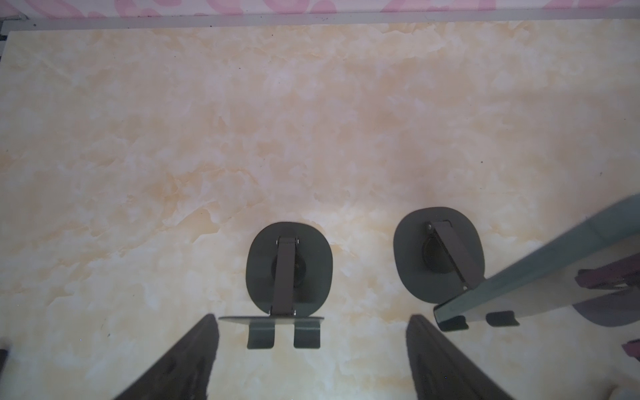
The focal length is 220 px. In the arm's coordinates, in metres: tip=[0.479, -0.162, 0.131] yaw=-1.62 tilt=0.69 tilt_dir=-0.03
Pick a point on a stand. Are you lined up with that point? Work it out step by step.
Stand: at (289, 270)
Spot straight below the gripper: (312, 288)
Gap right in the image ≈ -0.019 m
Gap up in the image ≈ 0.017 m
Image right, in the arm's axes = (cos(yaw), sin(yaw)) = (cos(-1.62), sin(-1.62)) = (-0.049, -0.999)
Image up, in the arm's axes = (-sin(yaw), cos(yaw)) = (0.999, -0.049)
Move = gap right × image right + gap up × image up = -0.019 × (-0.049, -0.999) + 0.017 × (0.999, -0.049) = (0.018, 0.018) m
Target = tip + move = (0.479, -0.162) + (0.018, 0.018) = (0.497, -0.144) m
Distance to move = √(0.018² + 0.018²) = 0.025 m
Lined up (within 0.02 m)? 0.025 ≥ 0.02, so no
